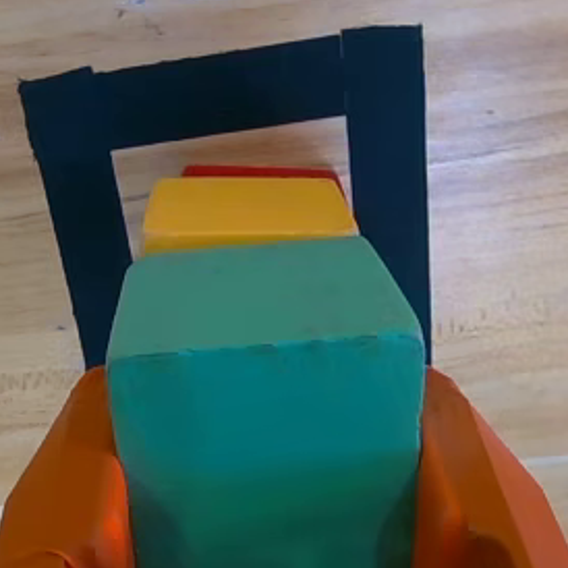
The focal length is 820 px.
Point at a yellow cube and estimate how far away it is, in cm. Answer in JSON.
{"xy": [247, 212], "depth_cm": 15.8}
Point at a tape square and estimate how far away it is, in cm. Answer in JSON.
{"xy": [75, 195], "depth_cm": 22.2}
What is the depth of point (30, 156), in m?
0.22
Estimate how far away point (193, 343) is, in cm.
10.8
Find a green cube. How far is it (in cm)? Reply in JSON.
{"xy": [266, 413], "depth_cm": 11.0}
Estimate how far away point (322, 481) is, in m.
0.11
